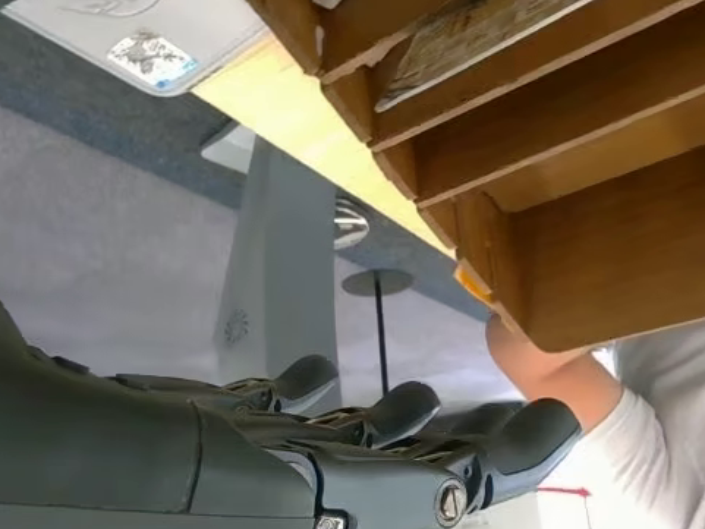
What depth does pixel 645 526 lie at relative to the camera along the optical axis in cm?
66.4

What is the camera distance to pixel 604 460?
64.7 centimetres

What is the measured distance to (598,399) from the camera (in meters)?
0.626

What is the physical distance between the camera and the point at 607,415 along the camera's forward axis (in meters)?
0.632

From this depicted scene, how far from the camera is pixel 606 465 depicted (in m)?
0.651
